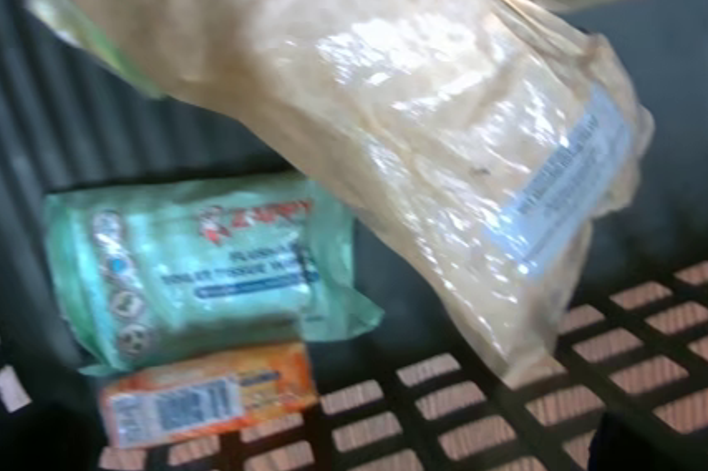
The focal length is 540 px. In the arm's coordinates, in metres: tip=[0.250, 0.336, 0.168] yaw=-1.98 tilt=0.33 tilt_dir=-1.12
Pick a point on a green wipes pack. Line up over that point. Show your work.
Green wipes pack: pixel (204, 264)
Spot straight below the gripper: (264, 261)
Offset right in the picture ≈ -0.022 m
Offset up in the picture ≈ -0.001 m
Picture right, in the arm's axes = (cos(yaw), sin(yaw)) = (cos(-1.98), sin(-1.98)) = (-0.398, -0.917)
Picture up, in the arm's axes = (-sin(yaw), cos(yaw)) = (0.917, -0.398)
Move = offset right × picture right + offset up × picture up = -0.022 × (-0.398, -0.917) + (-0.001) × (0.917, -0.398) = (0.008, 0.021) m
Target = tip + move = (0.250, 0.336) + (0.008, 0.021) = (0.258, 0.357) m
Length of the move = √(0.008² + 0.021²) = 0.022 m
Lined up before the move (within 0.02 m)? 0.022 ≥ 0.02, so no
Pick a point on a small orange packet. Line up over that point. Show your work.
Small orange packet: pixel (211, 395)
Spot straight below the gripper: (264, 261)
Offset right in the picture ≈ -0.021 m
Offset up in the picture ≈ -0.042 m
Picture right, in the arm's axes = (cos(yaw), sin(yaw)) = (cos(-1.98), sin(-1.98)) = (-0.398, -0.917)
Picture up, in the arm's axes = (-sin(yaw), cos(yaw)) = (0.917, -0.398)
Move = offset right × picture right + offset up × picture up = -0.021 × (-0.398, -0.917) + (-0.042) × (0.917, -0.398) = (-0.030, 0.036) m
Target = tip + move = (0.250, 0.336) + (-0.030, 0.036) = (0.220, 0.372) m
Length of the move = √((-0.030)² + 0.036²) = 0.047 m
Lined up before the move (within 0.02 m)? 0.047 ≥ 0.02, so no
